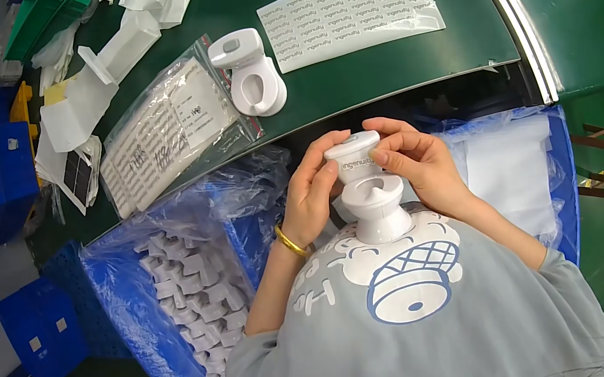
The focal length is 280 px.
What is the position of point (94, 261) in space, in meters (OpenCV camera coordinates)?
(-0.593, 0.189, 0.592)

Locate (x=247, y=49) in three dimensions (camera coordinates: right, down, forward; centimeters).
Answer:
(-6.5, -16.5, 29.0)

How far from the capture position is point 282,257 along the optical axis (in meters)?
0.321

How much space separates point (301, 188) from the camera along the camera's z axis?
11.80 inches

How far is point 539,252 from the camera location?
0.254 metres

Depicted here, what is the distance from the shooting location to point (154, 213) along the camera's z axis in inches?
17.78

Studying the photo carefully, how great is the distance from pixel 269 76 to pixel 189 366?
879 mm

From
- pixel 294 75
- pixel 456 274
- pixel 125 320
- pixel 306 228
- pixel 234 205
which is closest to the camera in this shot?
pixel 456 274

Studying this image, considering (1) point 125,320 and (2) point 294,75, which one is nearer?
(2) point 294,75

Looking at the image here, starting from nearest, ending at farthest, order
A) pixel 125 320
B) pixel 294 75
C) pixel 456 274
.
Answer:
pixel 456 274
pixel 294 75
pixel 125 320

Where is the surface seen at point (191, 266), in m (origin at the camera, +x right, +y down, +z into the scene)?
(-0.323, 0.220, 0.724)

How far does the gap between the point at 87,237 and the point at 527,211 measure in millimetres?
1366

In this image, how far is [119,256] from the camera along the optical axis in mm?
638

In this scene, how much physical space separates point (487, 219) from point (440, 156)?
0.093 metres

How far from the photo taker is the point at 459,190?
0.257m

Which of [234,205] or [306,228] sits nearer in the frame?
[306,228]

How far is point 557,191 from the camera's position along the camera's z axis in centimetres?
67.8

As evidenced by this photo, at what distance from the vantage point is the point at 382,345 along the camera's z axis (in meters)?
0.186

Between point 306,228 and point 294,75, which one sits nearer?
point 306,228

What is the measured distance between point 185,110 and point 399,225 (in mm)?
355

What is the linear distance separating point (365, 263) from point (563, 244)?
1.078 m

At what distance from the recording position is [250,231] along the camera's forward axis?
47.2 cm

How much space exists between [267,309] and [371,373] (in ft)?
0.645
